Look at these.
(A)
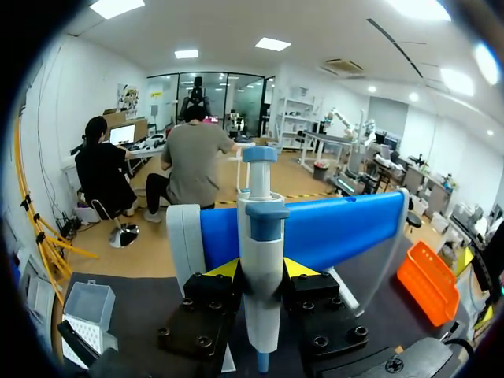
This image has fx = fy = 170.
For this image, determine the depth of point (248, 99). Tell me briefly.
Point (248, 99) is at a depth of 500 centimeters.
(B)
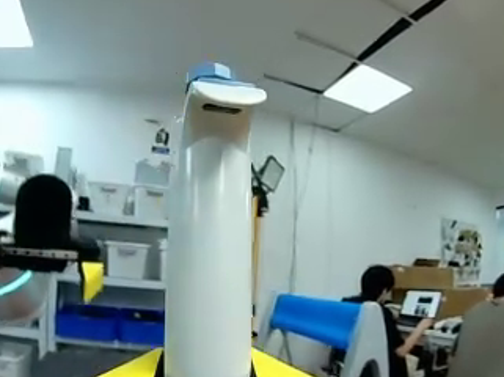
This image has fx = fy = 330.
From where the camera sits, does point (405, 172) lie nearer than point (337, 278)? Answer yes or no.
no
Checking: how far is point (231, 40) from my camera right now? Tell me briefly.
Point (231, 40) lies at roughly 223 centimeters from the camera.
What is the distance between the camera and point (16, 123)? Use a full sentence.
The estimated depth of point (16, 123) from the camera is 238 centimeters.
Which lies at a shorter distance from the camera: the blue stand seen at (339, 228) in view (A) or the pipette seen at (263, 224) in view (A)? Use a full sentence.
Of the blue stand seen at (339, 228) in view (A) and the pipette seen at (263, 224) in view (A), the one in front from the camera's view is the pipette.
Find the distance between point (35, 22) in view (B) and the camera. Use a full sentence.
Along the camera's viewing axis, point (35, 22) in view (B) is 179 centimeters out.
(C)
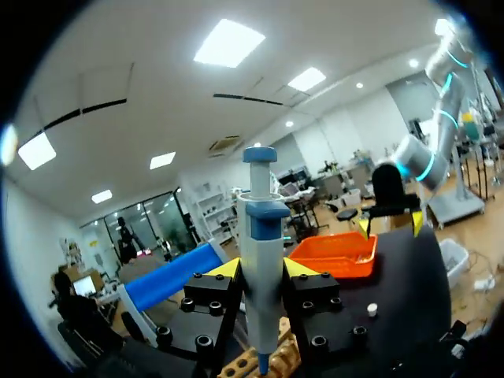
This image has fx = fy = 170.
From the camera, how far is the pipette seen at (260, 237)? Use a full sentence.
Looking through the camera, the pipette seen at (260, 237) is about 8 centimeters away.
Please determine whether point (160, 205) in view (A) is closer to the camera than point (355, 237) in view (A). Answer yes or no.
no
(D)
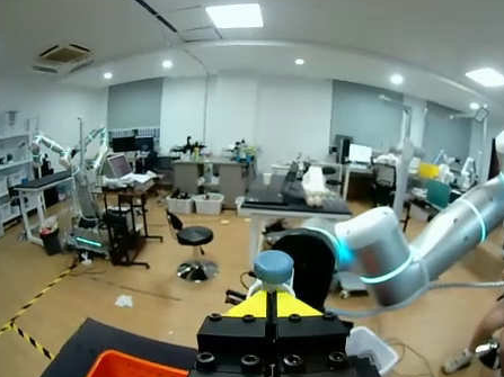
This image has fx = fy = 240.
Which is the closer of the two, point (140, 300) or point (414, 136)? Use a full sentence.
Checking point (140, 300) against point (414, 136), the one with less depth is point (140, 300).
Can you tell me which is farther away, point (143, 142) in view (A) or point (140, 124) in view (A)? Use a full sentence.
Measured from the camera, the farther of point (143, 142) in view (A) and point (140, 124) in view (A) is point (140, 124) in view (A).
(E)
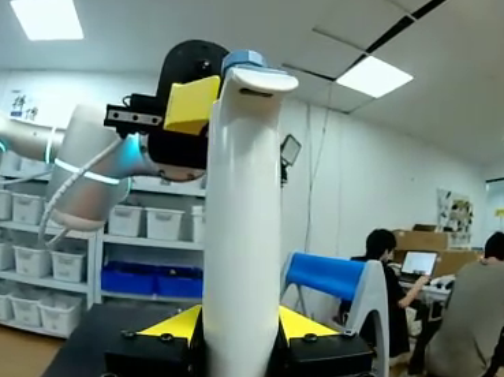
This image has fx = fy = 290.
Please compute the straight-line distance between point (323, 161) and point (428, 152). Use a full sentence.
A string stretched from point (323, 161) to point (428, 152) would measure 212 centimeters.
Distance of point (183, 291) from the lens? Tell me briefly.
The picture puts point (183, 291) at a depth of 204 centimeters.
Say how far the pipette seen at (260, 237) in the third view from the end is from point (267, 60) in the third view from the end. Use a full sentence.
The direct distance between the pipette seen at (260, 237) in the third view from the end and point (267, 60) in the third view from the end works out to 243 centimeters.
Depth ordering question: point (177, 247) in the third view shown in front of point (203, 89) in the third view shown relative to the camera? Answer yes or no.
no
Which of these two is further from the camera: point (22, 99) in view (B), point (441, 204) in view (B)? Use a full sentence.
Between point (22, 99) in view (B) and point (441, 204) in view (B), the more distant from the lens is point (441, 204) in view (B).
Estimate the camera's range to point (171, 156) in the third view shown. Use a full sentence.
The distance between the lens and point (171, 156) in the third view shown is 345 centimeters.
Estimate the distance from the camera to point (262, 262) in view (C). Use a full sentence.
From where the picture was taken, point (262, 262) in view (C) is about 8 centimeters away.
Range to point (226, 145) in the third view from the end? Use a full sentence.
Looking through the camera, point (226, 145) in the third view from the end is about 447 centimeters away.
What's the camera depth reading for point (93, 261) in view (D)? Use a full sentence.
The estimated depth of point (93, 261) in view (D) from the camera is 195 centimeters.
